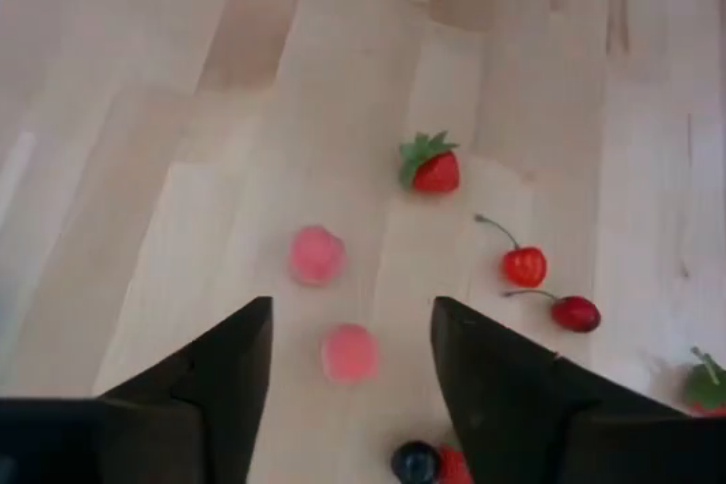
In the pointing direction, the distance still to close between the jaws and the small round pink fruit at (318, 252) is 5.1 in.
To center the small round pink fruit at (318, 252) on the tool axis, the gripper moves 0.1 in to the left and 1.3 in down.
